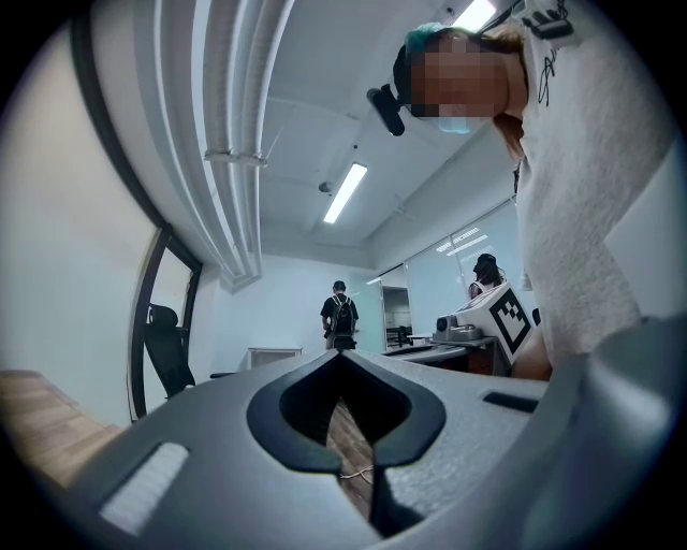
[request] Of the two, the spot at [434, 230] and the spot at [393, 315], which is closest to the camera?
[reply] The spot at [434, 230].
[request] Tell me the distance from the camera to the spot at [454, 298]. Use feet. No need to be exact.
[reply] 7 ft.
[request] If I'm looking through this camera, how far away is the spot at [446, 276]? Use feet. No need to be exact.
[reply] 8 ft.
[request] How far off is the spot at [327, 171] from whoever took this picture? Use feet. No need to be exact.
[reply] 8 ft.
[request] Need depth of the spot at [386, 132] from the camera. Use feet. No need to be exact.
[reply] 6 ft.
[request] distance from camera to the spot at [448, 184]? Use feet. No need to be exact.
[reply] 8 ft.
